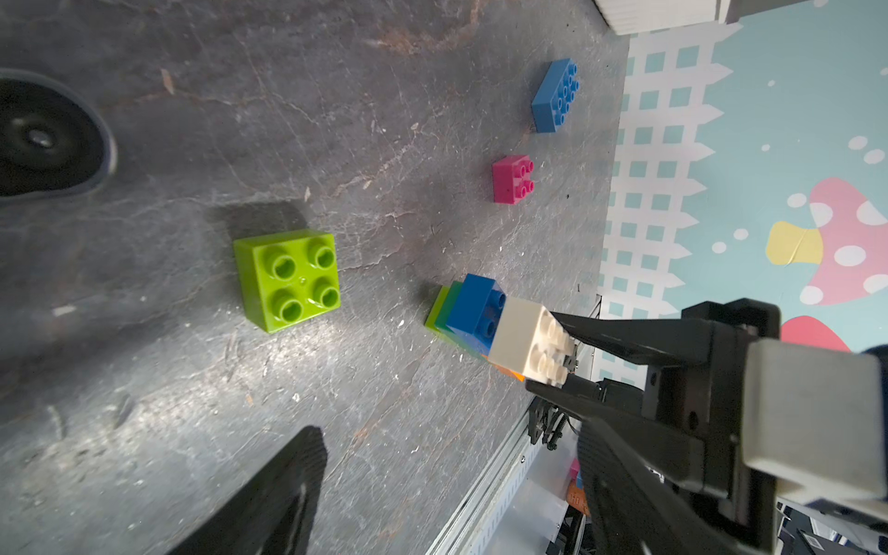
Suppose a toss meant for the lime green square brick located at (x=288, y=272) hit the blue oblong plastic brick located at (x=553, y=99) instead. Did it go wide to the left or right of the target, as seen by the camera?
right

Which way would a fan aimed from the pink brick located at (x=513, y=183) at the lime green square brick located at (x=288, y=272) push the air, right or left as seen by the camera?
left

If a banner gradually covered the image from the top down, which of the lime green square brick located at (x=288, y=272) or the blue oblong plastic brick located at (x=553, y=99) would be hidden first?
the blue oblong plastic brick

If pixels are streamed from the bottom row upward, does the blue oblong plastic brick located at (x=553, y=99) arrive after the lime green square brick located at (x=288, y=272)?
yes

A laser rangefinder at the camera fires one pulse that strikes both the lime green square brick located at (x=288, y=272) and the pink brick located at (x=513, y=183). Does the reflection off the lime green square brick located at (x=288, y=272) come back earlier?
yes

